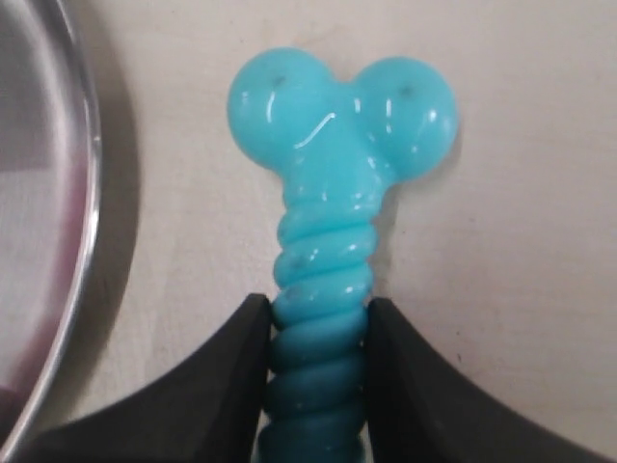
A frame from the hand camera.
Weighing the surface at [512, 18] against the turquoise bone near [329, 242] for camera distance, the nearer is the turquoise bone near [329, 242].
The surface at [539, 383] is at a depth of 127 millimeters.
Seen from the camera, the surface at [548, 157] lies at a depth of 135 millimeters.
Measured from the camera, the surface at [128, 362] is 145 millimeters away.
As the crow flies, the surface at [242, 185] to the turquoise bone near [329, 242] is 45 millimeters.
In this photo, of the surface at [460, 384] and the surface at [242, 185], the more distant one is the surface at [242, 185].
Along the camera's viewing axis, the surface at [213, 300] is 144 millimeters out.
